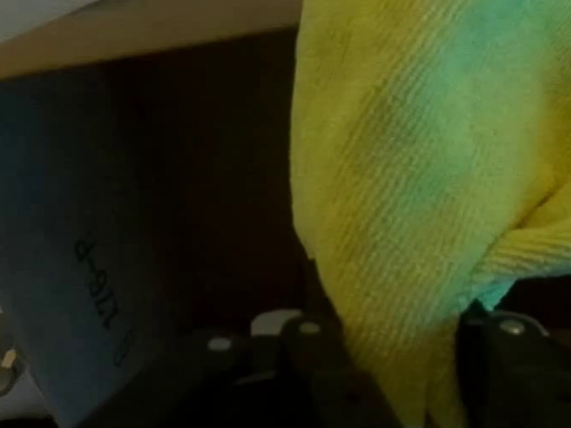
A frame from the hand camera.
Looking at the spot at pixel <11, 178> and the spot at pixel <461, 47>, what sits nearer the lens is the spot at pixel <461, 47>.
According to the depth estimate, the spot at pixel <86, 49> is 27 centimetres from the camera.
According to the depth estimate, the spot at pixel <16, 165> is 35 centimetres from the camera.
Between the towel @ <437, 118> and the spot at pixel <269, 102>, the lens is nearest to the towel @ <437, 118>.
